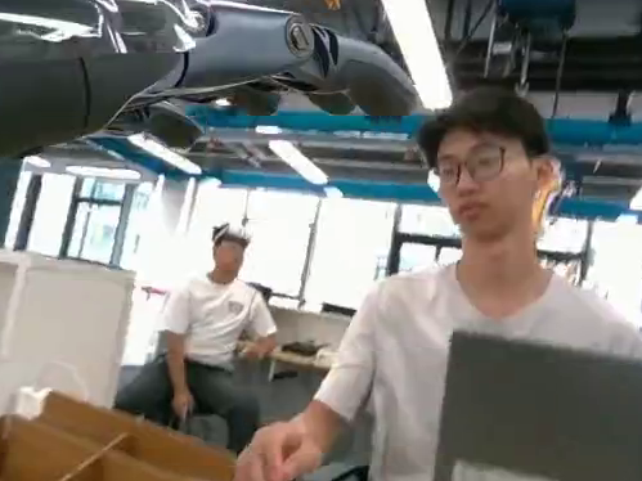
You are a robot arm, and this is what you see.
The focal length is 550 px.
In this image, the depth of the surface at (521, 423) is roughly 39.3 cm.
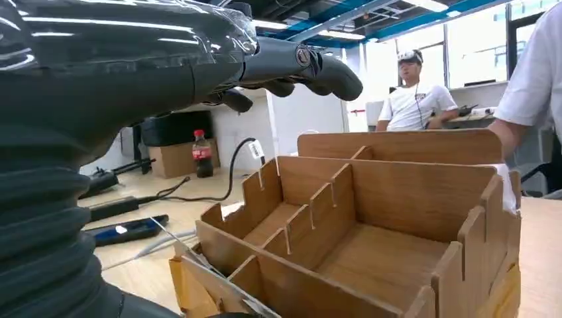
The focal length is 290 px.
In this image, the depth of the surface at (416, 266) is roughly 17.4 cm.
